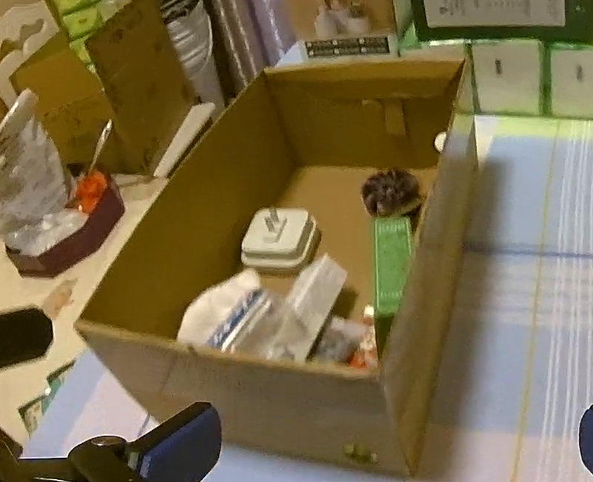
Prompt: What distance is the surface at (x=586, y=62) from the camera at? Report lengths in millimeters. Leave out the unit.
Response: 511

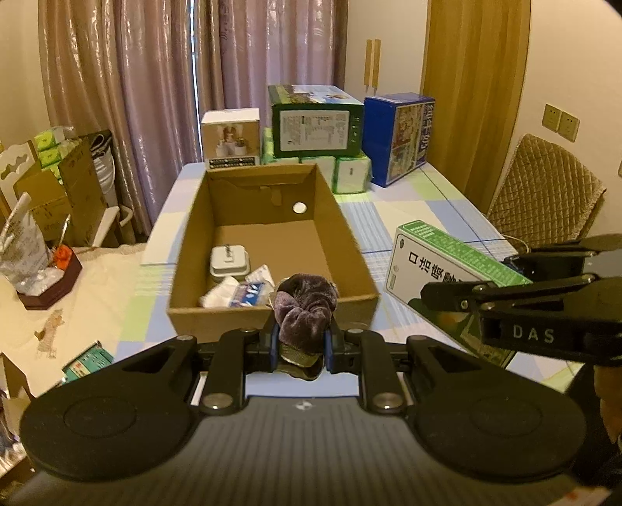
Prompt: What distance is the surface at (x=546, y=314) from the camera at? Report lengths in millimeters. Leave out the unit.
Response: 79

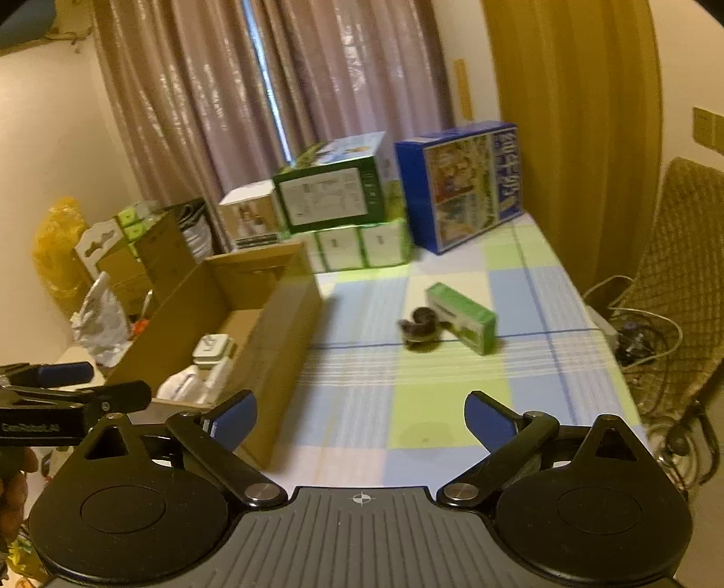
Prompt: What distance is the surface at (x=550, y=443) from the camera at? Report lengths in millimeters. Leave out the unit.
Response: 74

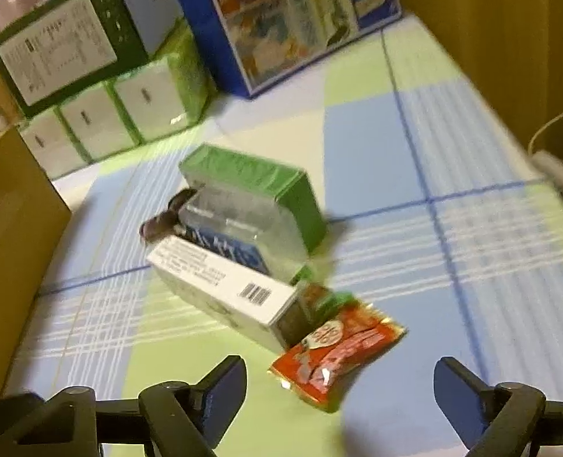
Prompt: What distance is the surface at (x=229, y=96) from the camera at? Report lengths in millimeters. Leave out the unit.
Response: 545

